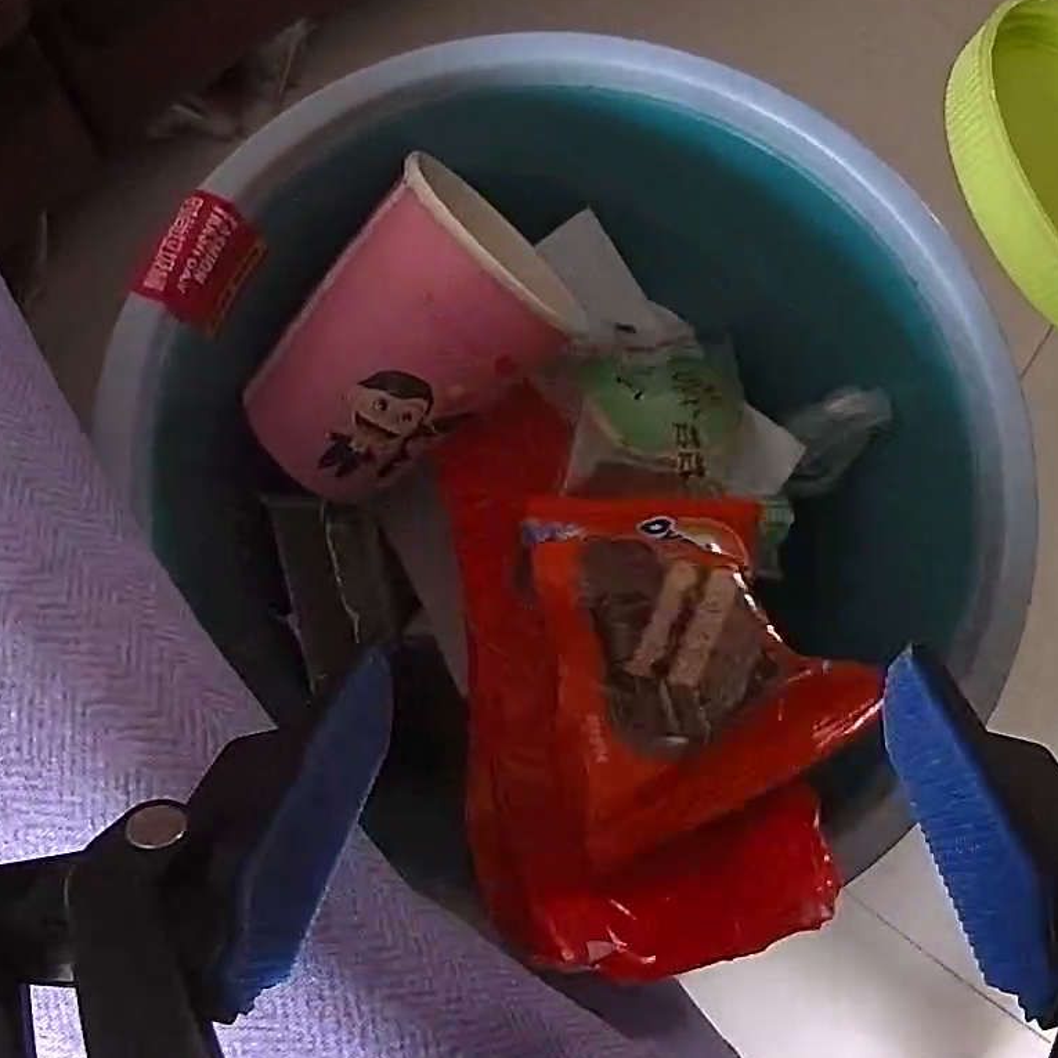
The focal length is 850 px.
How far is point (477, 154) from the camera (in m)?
0.239
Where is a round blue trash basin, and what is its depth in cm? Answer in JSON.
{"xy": [988, 379], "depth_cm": 21.4}
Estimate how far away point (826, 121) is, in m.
0.223
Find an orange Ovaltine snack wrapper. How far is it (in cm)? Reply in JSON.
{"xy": [667, 657], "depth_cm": 18.1}
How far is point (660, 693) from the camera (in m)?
0.179
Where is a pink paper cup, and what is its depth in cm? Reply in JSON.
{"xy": [390, 361], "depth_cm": 21.1}
